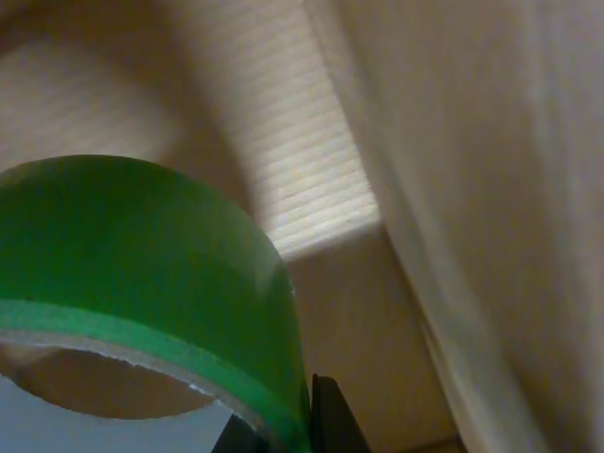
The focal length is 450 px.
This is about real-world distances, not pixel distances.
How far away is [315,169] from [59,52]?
0.075 metres

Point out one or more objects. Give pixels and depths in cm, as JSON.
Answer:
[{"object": "green tape roll", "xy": [91, 248], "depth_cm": 6.4}]

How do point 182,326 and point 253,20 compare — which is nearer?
point 182,326

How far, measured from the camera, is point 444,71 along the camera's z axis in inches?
4.72

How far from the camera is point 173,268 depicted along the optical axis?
2.68 inches

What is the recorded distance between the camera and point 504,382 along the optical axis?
160mm

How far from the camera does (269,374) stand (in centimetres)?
6.9

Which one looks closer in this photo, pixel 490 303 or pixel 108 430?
pixel 108 430

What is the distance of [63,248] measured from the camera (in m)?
0.063

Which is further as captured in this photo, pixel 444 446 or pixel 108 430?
pixel 444 446

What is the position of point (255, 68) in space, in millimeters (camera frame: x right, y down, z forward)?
(-12, -41, 119)

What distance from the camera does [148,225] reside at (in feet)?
0.237

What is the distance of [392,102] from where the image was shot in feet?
0.404

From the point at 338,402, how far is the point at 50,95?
109mm

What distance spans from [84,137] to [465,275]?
12.1 centimetres

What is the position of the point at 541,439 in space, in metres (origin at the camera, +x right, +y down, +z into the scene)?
(0.091, 0.081, 0.171)

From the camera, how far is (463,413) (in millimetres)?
166

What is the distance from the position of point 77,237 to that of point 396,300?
0.107m
